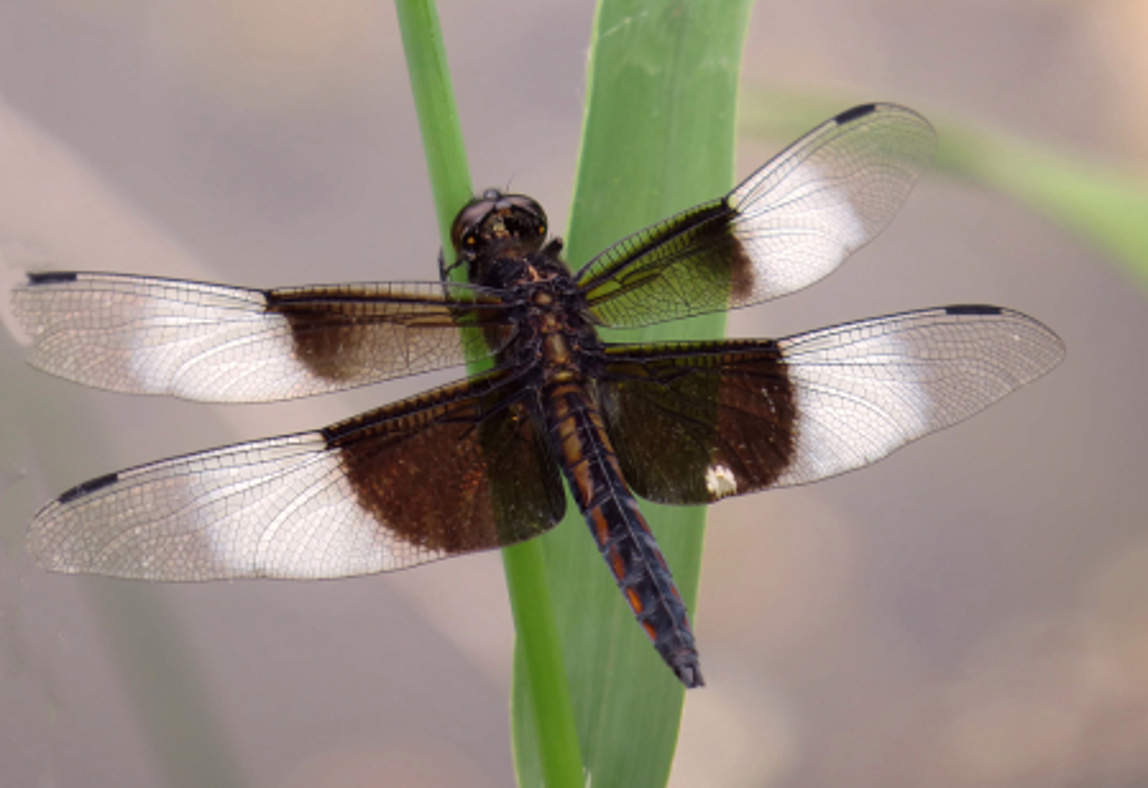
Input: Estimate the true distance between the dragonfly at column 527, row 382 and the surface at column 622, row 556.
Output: About 1.5 cm
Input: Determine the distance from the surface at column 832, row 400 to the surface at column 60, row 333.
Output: About 5.7 cm
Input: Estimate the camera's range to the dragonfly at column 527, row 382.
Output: About 8.0 cm
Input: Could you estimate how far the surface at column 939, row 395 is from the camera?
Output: About 8.0 cm
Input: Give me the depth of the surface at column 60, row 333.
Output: About 7.3 cm
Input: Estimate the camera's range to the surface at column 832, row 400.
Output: About 8.1 cm
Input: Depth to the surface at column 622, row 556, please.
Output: About 7.5 cm
